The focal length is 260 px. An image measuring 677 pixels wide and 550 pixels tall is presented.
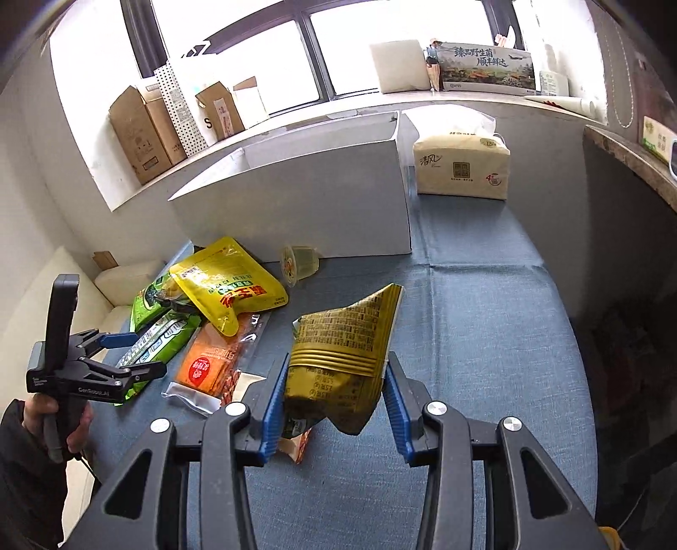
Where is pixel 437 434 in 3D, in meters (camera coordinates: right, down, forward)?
(0.032, 0.044, 0.068)

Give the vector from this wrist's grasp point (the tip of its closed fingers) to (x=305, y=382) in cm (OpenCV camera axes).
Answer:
(-1.2, -0.2, -3.5)

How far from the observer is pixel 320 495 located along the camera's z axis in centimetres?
12.7

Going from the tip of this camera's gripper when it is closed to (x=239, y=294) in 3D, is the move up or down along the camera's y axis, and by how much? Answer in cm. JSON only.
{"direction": "up", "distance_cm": 3.5}

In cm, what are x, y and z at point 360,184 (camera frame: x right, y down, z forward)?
(2.4, -9.6, 21.6)

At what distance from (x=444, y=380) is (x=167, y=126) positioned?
103.5cm

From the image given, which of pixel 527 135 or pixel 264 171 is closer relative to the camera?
pixel 264 171

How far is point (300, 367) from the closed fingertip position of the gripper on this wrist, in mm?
34

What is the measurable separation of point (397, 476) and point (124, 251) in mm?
1182

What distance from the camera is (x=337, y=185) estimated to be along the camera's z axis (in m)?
0.221

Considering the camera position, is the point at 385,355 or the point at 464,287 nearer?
the point at 385,355

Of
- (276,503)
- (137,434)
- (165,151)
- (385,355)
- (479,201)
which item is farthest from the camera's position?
(165,151)

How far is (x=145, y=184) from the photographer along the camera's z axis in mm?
740

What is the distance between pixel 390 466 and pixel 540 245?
23.55 inches

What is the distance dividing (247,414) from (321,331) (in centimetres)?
4.5

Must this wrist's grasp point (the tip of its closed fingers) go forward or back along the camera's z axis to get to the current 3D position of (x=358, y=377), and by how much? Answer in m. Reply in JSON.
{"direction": "back", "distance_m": 0.034}

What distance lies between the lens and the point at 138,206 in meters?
0.629

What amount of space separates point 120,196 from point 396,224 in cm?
103.0

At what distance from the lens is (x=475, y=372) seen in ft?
0.513

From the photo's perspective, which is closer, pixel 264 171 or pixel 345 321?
pixel 345 321

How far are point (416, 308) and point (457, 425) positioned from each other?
15.0 cm

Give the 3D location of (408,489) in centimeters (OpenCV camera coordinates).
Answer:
(4.4, 11.6, 11.7)

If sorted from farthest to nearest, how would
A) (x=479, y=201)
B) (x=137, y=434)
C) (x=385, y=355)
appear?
(x=479, y=201) → (x=137, y=434) → (x=385, y=355)

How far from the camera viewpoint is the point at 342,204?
236mm

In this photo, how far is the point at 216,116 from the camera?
685mm

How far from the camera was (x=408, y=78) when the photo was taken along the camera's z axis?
1.804 feet

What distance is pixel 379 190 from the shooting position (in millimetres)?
216
